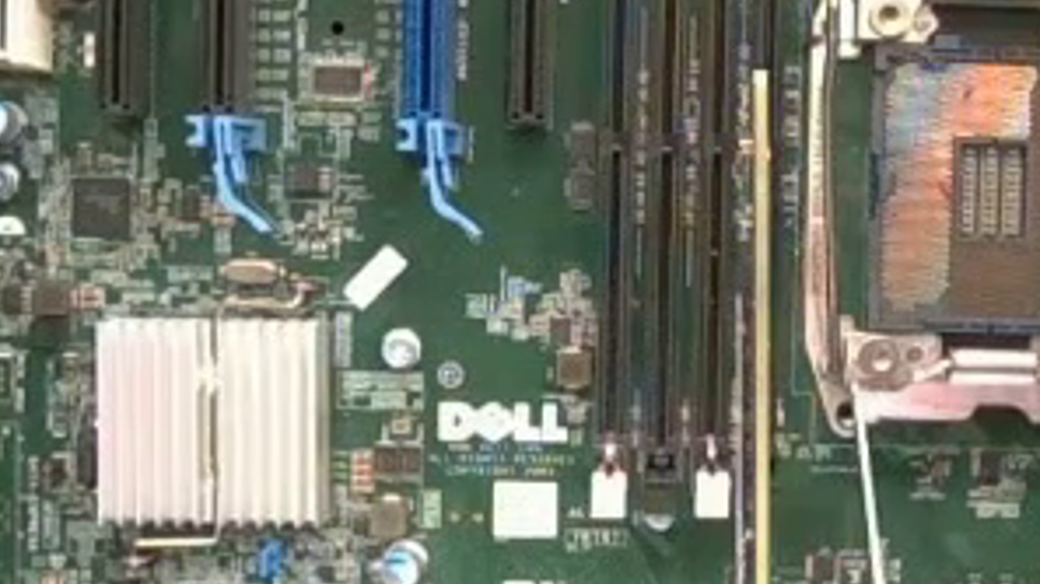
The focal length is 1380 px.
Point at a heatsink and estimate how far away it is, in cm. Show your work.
Location: (204, 400)
Edges: (96, 426), (323, 426)
Size in the image = 323 − 96 = 227 px
Actual size ≈ 4.6 cm
Depth = focal length × actual size / size in the image = 1380 × 4.6 / 227 = 28.0 cm
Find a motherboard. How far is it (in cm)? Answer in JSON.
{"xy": [611, 162], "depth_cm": 28.5}
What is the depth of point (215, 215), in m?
0.284
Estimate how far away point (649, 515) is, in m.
0.283
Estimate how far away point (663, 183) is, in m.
0.285
